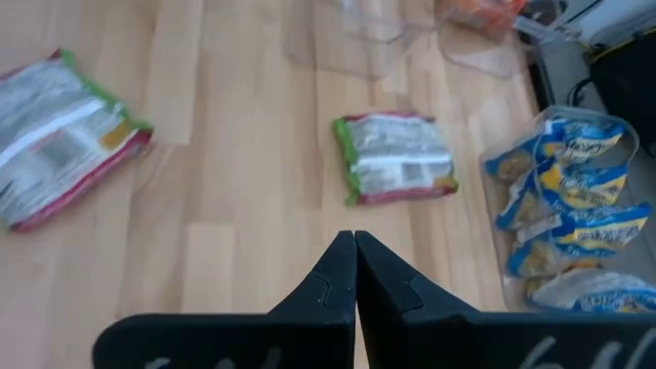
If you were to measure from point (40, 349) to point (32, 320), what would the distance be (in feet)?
0.074

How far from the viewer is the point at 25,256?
263 mm

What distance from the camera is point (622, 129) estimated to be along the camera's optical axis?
1.371ft

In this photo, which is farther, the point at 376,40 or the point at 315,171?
the point at 376,40

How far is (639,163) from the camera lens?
77.22 inches

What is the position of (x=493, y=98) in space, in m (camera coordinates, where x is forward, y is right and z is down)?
(0.518, 0.264, -0.138)

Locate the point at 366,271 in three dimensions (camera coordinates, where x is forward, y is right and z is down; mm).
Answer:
(84, 10, 21)

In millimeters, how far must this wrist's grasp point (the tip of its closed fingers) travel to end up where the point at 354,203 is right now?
268

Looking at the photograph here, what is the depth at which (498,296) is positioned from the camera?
0.409 metres

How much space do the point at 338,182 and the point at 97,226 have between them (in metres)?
0.237

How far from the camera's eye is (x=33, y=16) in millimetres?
321

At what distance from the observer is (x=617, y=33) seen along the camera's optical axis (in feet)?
6.487

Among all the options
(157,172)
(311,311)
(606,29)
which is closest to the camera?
(311,311)

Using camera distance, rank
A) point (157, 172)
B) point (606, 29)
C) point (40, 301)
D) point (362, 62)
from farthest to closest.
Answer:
point (606, 29), point (362, 62), point (157, 172), point (40, 301)

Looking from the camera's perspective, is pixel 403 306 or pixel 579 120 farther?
pixel 579 120

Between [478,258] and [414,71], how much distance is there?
0.893 ft

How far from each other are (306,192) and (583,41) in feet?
8.572

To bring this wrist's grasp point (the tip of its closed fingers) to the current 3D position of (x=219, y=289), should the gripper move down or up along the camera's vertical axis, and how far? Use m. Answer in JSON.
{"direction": "down", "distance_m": 0.076}

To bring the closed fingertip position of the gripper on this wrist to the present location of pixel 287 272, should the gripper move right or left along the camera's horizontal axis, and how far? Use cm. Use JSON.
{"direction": "left", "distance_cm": 4.9}

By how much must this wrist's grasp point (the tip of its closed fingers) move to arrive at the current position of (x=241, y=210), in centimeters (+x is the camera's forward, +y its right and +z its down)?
(22.4, -9.5, 0.5)

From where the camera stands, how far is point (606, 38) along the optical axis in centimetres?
202.3

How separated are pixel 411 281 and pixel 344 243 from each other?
28 mm

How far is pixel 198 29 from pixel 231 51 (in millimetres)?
44

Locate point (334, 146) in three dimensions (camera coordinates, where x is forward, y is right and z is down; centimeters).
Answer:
(39.3, 1.1, -4.8)

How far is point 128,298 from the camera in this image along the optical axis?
27.8cm

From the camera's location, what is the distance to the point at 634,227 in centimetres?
38.4
